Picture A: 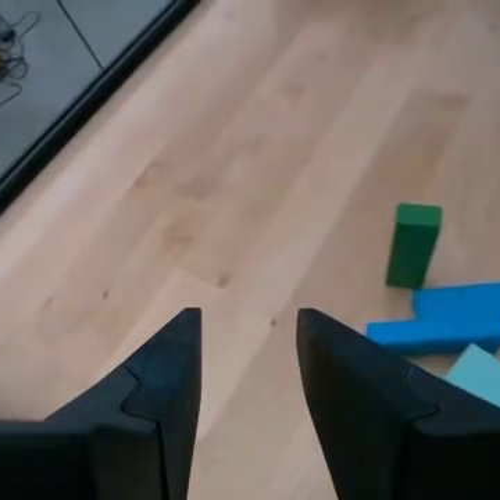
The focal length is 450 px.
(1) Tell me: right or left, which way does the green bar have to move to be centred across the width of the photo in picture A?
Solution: left
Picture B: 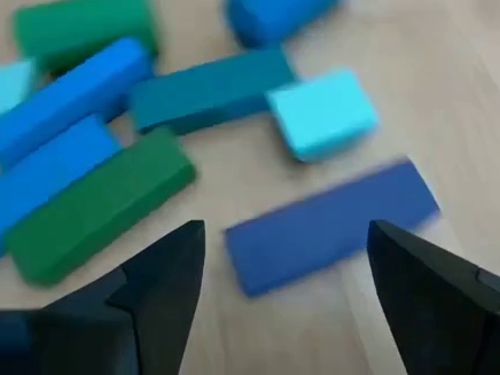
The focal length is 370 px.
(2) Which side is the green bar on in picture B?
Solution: left
